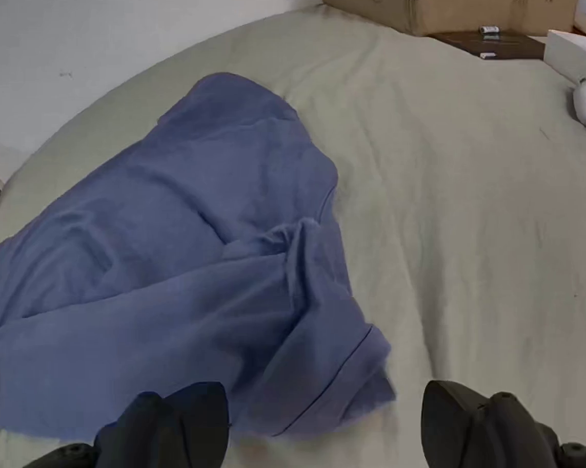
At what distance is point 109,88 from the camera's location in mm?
859

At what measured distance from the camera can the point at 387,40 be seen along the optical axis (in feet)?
1.420

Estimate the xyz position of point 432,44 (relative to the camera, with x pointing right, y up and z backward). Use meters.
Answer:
(0.227, 0.332, -0.395)

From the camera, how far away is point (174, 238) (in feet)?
0.786

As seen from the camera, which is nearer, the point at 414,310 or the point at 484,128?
the point at 414,310

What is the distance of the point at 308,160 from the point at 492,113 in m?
0.210

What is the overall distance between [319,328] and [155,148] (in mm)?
310

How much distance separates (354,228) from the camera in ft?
0.666

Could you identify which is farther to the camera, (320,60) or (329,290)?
(320,60)

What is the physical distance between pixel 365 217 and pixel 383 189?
3.1 cm

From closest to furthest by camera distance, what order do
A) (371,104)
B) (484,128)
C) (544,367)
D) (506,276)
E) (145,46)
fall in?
1. (544,367)
2. (506,276)
3. (484,128)
4. (371,104)
5. (145,46)

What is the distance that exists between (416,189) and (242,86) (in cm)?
27.1

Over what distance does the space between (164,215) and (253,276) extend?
0.121 m

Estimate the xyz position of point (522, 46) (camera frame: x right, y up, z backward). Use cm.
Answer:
(41.8, 37.7, -36.3)

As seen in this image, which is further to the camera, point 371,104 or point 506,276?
point 371,104

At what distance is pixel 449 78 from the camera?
0.309 m

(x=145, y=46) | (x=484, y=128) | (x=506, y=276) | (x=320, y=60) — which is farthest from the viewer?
(x=145, y=46)

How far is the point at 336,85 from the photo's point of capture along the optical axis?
34.5 cm

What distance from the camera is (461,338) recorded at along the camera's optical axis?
0.138 meters

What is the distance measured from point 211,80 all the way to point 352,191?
28.9 centimetres

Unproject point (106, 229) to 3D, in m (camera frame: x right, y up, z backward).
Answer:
(-0.202, 0.010, -0.277)

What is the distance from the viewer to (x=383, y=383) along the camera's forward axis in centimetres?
13.6

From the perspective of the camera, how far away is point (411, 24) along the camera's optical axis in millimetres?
441
